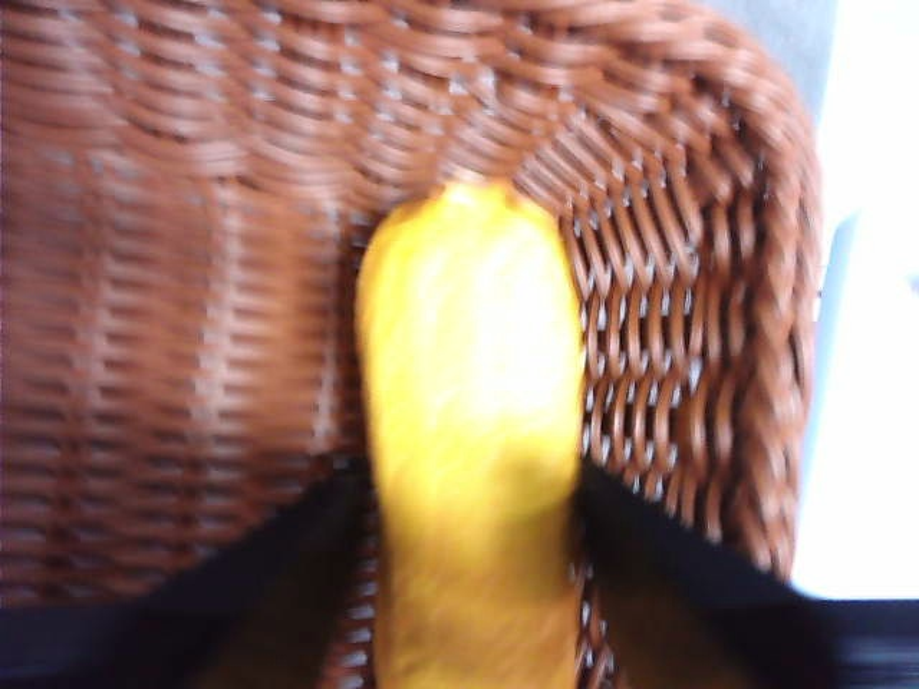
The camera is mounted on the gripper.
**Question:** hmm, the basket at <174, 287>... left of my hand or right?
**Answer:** left

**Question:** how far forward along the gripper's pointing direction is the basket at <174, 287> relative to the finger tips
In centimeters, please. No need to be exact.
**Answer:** 2 cm

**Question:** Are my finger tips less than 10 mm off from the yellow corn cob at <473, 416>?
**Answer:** no

